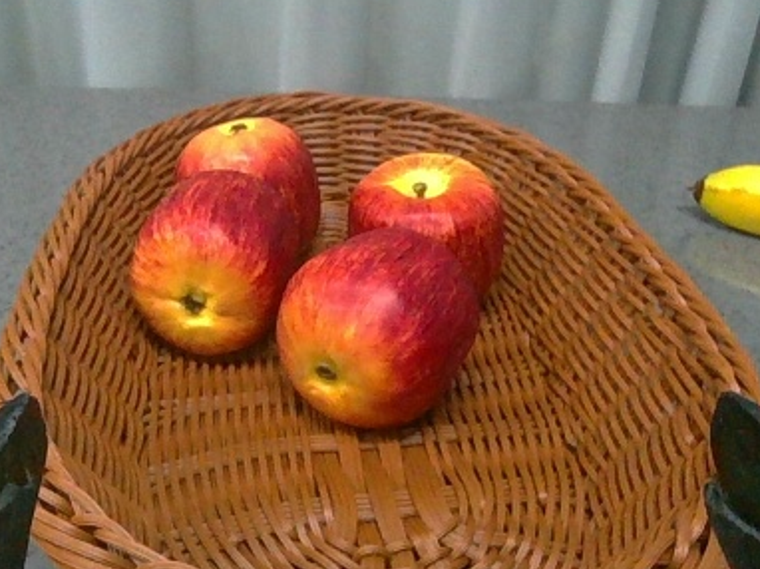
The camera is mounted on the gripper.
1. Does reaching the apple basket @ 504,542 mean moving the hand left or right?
right
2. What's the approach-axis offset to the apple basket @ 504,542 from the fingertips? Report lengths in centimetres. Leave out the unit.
9.2
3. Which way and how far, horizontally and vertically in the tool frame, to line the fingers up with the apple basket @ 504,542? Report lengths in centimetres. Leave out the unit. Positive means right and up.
5.8, -13.9
